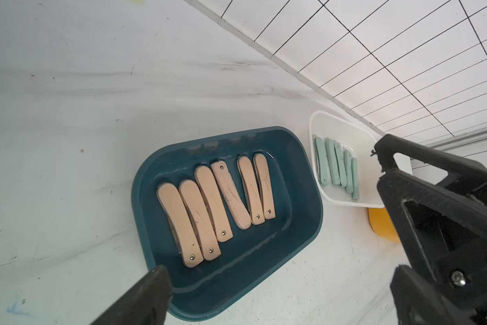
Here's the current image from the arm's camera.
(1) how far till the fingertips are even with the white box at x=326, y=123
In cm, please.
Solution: 39.0 cm
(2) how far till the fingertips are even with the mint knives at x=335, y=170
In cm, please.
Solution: 36.3 cm
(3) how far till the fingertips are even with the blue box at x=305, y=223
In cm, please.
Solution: 21.5 cm
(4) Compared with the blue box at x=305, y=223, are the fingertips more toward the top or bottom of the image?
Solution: Bottom
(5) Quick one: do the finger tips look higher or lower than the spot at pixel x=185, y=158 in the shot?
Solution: Lower
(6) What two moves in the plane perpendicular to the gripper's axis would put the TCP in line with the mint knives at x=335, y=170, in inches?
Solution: Right 5.2 in / down 7.2 in
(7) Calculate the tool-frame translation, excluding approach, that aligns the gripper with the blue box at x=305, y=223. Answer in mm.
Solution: Right 48 mm / down 183 mm
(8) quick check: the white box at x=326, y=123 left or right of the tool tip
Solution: Right
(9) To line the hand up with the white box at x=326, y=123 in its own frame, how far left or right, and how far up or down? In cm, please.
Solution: Right 10.8 cm / down 9.4 cm
